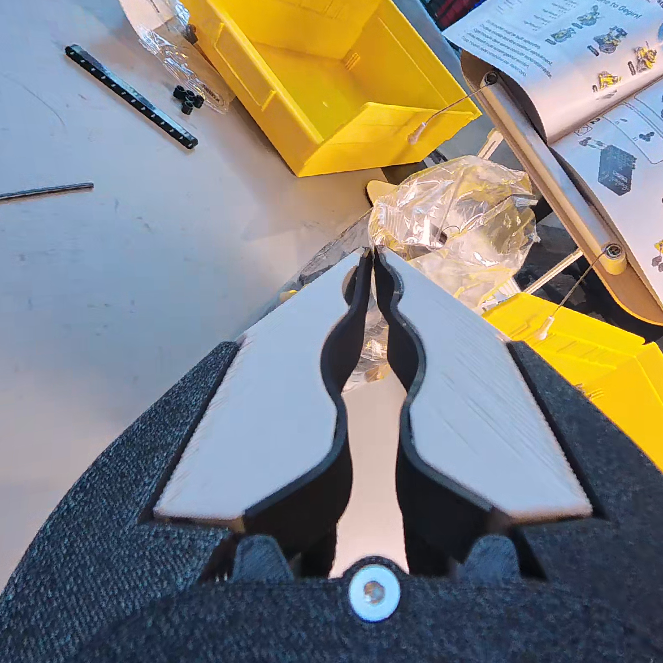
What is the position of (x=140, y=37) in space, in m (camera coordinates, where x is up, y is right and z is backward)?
(0.235, -0.148, -0.361)

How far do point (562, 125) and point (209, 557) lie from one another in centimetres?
40.6

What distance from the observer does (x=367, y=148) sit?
439 mm

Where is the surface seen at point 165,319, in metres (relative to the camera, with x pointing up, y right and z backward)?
(0.010, -0.094, -0.278)

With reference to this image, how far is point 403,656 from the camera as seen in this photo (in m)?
0.049

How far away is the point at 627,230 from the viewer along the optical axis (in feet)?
1.013

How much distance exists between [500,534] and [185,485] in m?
0.045

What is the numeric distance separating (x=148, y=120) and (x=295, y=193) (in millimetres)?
126

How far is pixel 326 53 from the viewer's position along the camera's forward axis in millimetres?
586

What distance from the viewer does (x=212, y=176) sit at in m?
0.358

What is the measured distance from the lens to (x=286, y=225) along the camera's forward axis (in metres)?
0.380

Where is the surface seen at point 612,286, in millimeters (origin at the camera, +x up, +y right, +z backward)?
(39, 230, -345)

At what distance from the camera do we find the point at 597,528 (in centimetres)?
6.1

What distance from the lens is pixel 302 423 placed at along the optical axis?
80mm

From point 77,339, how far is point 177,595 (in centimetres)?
22.0

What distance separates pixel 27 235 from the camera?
0.257 metres
